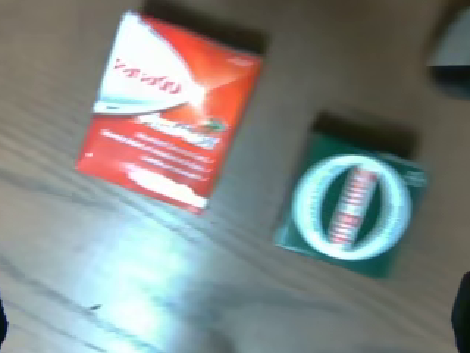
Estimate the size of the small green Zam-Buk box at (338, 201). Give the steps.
Actual size: about 6.1 cm
Edge pixels: (295, 185), (407, 226)
Size in the image = sqrt((407 - 295)^2 + (226 - 185)^2) = 119 px
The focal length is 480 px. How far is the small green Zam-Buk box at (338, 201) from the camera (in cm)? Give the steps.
Depth = focal length * actual size / size in the image = 480 * 6.1 / 119 = 24.6 cm
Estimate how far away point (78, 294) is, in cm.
28.9
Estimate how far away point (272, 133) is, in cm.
26.9
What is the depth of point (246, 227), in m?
0.277
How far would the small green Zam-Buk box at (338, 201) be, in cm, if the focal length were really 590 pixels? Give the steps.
Depth = focal length * actual size / size in the image = 590 * 6.1 / 119 = 30.2 cm
